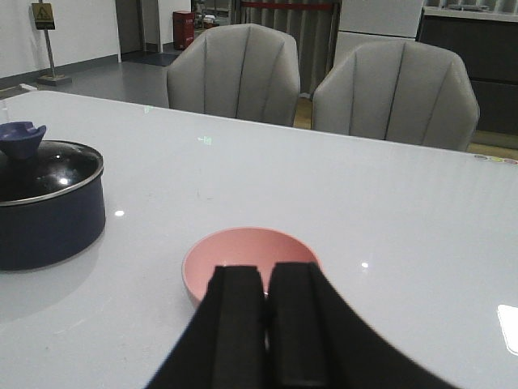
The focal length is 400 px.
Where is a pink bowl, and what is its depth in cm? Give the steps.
Pixel: (261, 247)
Edges: (182, 273), (308, 247)
Apparent size = √((308 - 182)² + (273 - 247)²) = 129 px
Actual size ≈ 13.2 cm
Distance from the camera = focal length × actual size / apparent size = 400 × 13.2 / 129 = 40.9 cm
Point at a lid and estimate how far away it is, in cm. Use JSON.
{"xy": [61, 166], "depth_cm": 48.2}
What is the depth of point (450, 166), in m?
0.790
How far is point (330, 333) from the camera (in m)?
0.081
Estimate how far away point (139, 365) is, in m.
0.350
